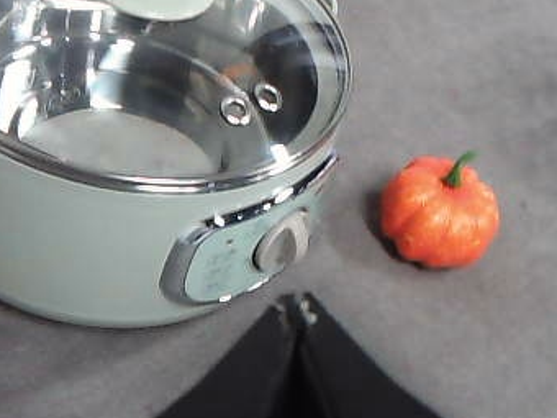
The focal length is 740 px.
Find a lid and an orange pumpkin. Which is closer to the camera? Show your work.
Lid: at (27, 43), depth ~ 45.0 cm
Orange pumpkin: at (441, 217), depth ~ 50.0 cm
Comparison: 45.0 < 50.0
Answer: lid
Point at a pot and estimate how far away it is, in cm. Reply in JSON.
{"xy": [113, 92], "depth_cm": 51.9}
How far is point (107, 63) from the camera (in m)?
0.498
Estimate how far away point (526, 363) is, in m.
0.494
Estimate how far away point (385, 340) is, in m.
0.476
